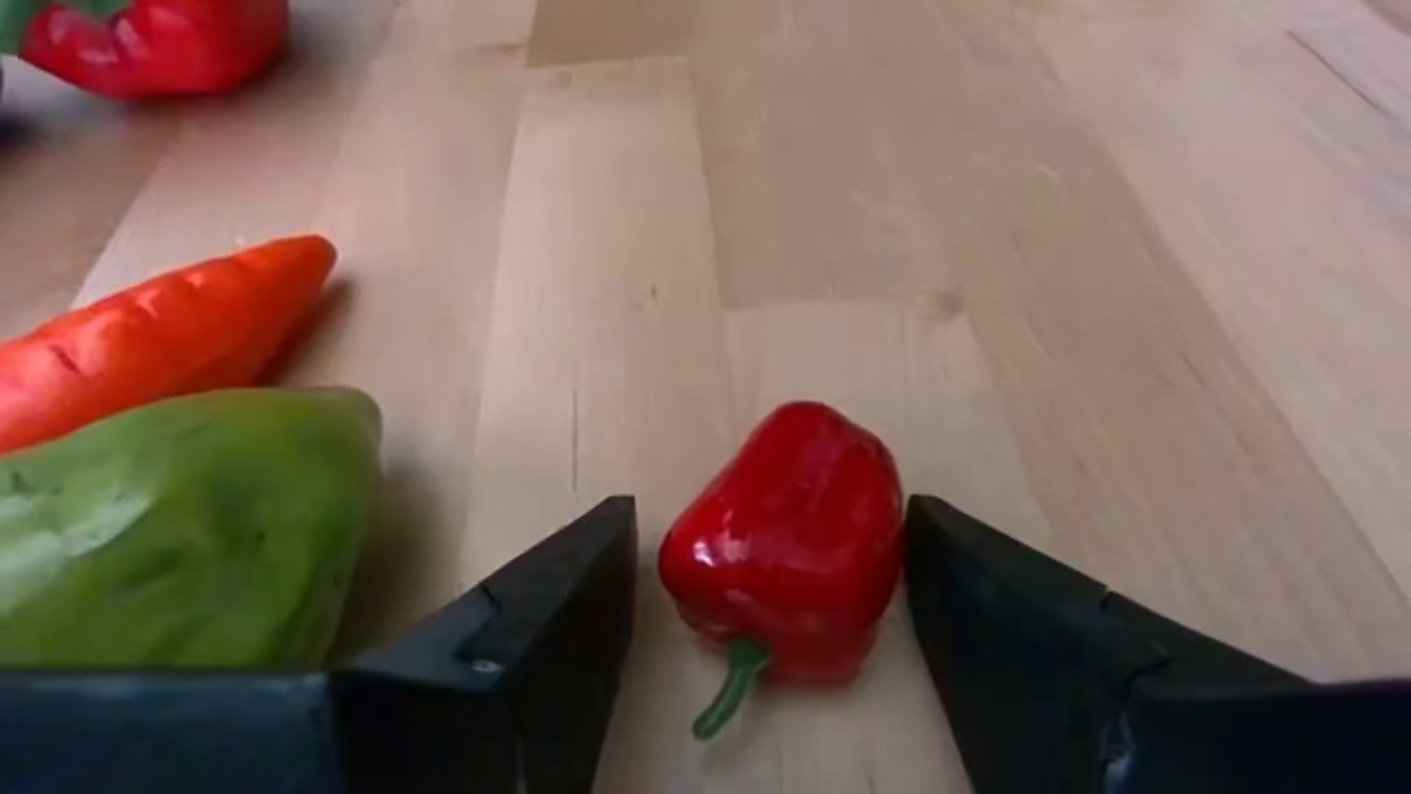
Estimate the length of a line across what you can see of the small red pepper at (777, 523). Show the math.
True size ~ 3.6 cm
Opposite edges: (756, 426), (813, 684)
Size in the image = sqrt((813 - 756)**2 + (684 - 426)**2) = 264 px
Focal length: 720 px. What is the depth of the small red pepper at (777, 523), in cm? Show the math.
Depth = focal length * true size / size in the image = 720 * 3.6 / 264 = 9.8 cm
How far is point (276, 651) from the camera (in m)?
0.081
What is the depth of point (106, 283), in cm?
15.9
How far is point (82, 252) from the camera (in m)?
0.166
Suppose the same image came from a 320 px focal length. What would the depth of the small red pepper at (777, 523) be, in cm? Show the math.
Depth = focal length * true size / size in the image = 320 * 3.6 / 264 = 4.4 cm
